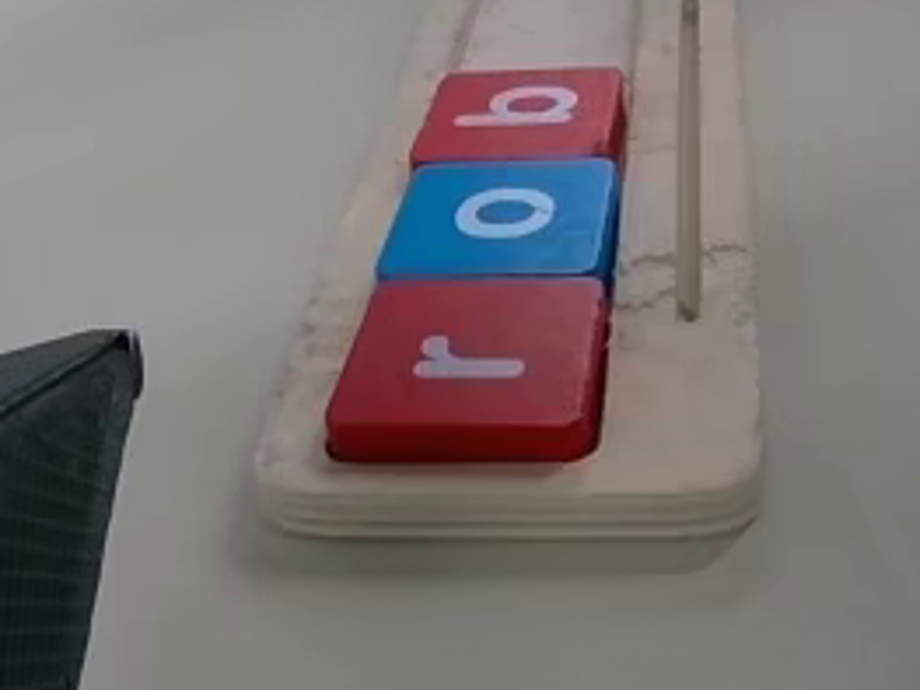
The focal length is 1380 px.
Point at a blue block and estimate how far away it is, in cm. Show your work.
Position in the image: (501, 215)
Edges: (397, 218), (613, 218)
Apparent size = 613 − 397 = 216 px
True size ≈ 3.1 cm
Depth = focal length × true size ÷ apparent size = 1380 × 3.1 ÷ 216 = 19.8 cm
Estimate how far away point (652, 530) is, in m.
0.159
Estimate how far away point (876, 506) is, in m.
0.160
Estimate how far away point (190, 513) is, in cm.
17.3
